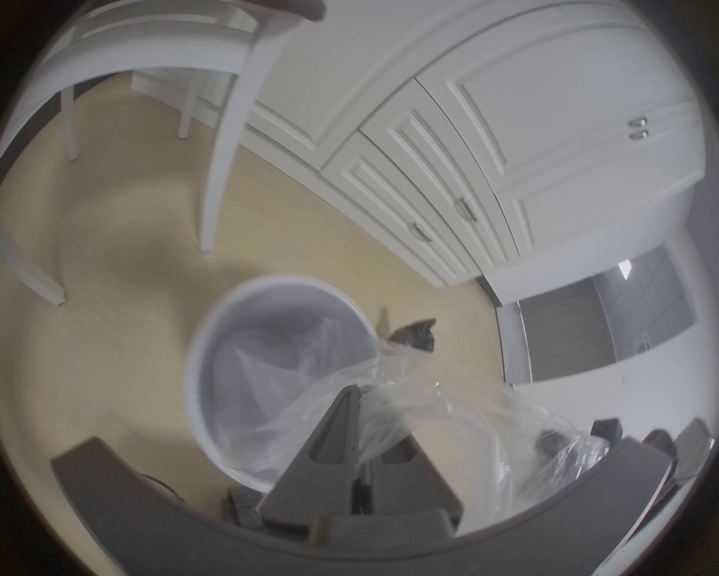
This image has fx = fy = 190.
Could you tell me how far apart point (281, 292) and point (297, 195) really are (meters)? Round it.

0.47 m

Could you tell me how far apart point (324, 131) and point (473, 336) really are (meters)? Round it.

1.44 m

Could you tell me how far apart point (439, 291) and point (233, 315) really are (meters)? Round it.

1.02 m

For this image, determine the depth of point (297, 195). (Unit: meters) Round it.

0.55 m

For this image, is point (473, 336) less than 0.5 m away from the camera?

No

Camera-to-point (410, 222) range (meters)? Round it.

0.65 m

